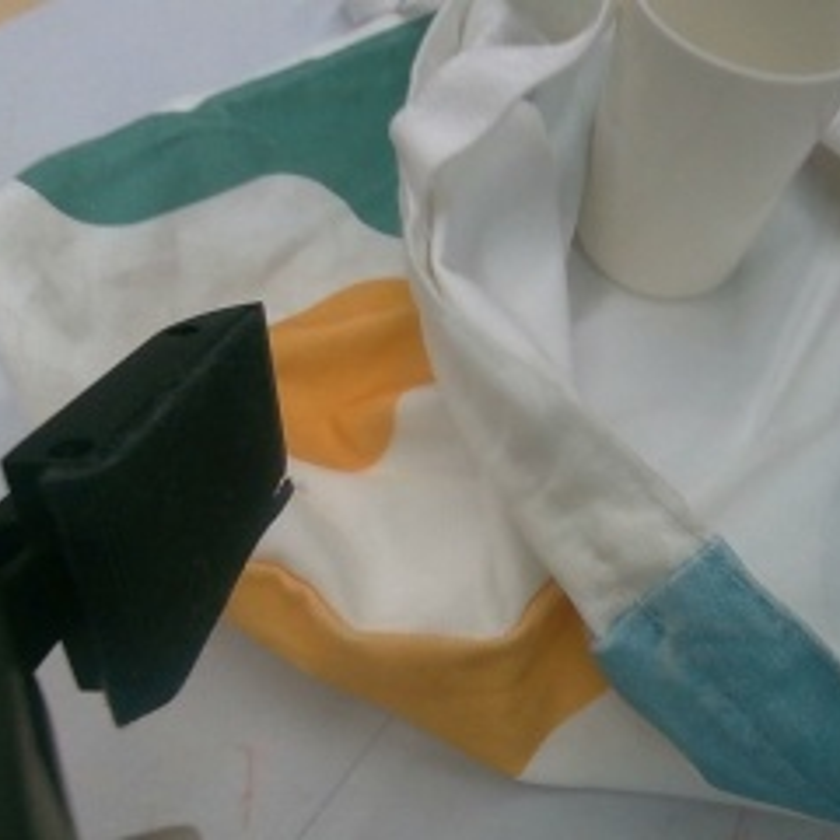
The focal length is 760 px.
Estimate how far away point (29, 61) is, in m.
0.30
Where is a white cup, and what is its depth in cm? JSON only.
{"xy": [733, 75], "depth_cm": 18.8}
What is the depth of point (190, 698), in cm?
19.2
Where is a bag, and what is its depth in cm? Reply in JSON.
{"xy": [589, 565], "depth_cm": 16.0}
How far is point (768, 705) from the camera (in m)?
0.15
